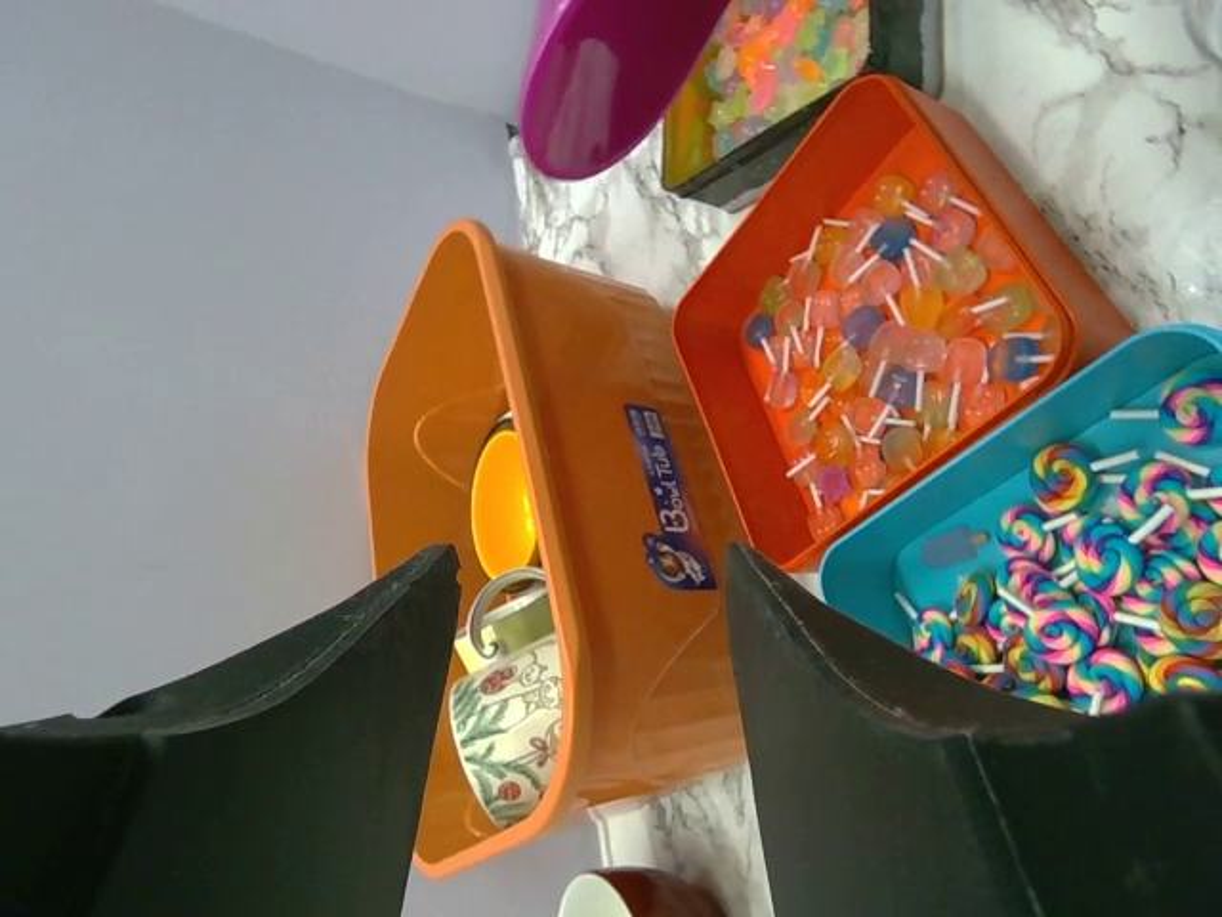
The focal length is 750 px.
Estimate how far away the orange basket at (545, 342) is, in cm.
42.4
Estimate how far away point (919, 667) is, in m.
0.085
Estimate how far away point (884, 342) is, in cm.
38.5
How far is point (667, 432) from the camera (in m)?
0.450
